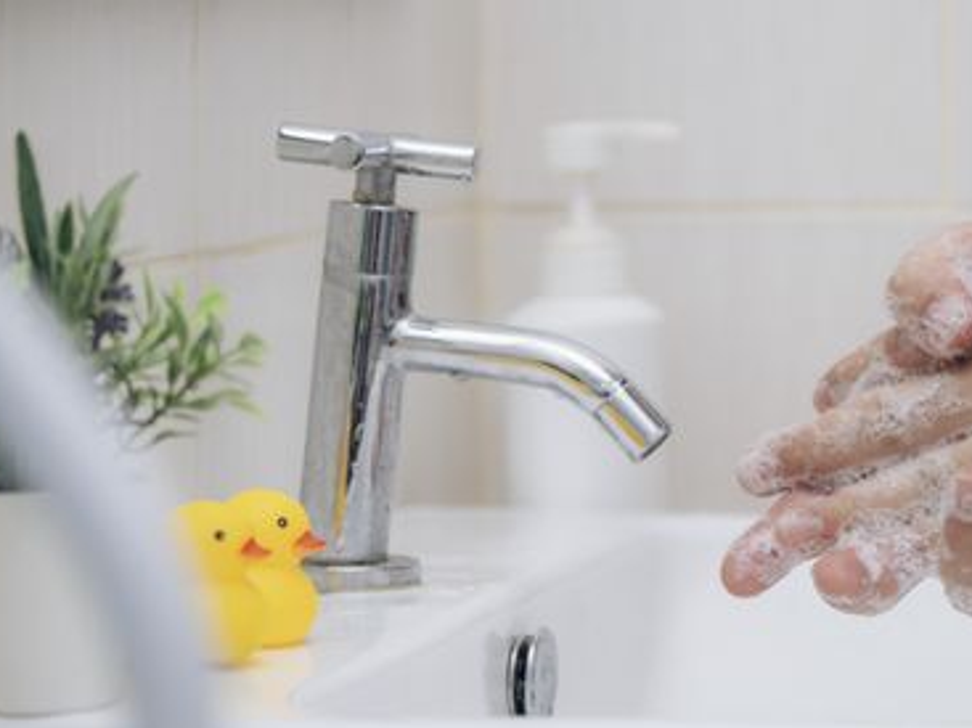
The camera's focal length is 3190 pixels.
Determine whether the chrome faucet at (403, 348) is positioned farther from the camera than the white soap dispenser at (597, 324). no
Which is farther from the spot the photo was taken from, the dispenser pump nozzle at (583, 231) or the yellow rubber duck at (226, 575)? The dispenser pump nozzle, I'd say.
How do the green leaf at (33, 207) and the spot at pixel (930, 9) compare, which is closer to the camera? Looks like the green leaf at (33, 207).
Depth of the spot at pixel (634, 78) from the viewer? Looks like 159.7cm.
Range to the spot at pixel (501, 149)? It's roughly 161.8cm from the lens.
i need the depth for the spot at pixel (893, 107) Its depth is about 158.3cm.
